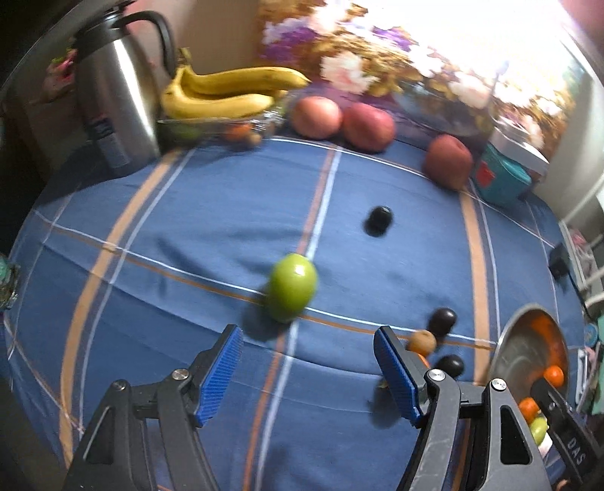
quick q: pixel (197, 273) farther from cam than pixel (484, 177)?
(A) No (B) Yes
(A)
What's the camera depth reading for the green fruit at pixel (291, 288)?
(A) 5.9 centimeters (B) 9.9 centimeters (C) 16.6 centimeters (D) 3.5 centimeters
(C)
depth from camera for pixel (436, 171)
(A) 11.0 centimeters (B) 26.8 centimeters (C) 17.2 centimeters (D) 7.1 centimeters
(B)
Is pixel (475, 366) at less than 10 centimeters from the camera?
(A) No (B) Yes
(A)
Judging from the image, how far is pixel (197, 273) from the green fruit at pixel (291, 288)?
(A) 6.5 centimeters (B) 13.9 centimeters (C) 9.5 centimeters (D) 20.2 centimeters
(C)
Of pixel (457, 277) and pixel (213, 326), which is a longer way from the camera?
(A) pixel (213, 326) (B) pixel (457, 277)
(B)
